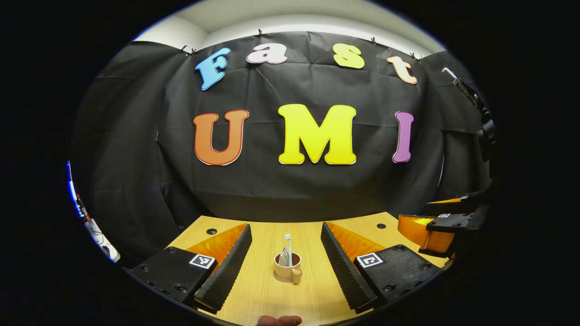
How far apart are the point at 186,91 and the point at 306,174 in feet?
2.70

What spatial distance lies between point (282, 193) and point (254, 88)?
56.6cm

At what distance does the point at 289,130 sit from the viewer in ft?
1.95

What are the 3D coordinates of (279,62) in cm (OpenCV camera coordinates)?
(-4.8, -58.8, 53.6)

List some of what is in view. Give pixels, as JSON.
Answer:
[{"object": "toothpaste", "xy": [283, 258]}]

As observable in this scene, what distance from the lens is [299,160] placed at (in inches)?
23.96

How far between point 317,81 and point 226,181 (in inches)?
26.41

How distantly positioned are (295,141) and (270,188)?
254 mm

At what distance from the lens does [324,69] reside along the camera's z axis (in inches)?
21.33

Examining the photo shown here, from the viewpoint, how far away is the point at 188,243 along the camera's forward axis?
39.5 cm

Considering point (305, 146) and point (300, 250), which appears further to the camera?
point (305, 146)

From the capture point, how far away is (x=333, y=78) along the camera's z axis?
0.55 m

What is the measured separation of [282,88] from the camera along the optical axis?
22.24 inches

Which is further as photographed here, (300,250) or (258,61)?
(258,61)

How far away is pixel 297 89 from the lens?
0.56 m

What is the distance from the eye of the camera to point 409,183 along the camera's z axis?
611mm

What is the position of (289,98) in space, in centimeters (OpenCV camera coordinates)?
(0.3, -34.8, 57.1)
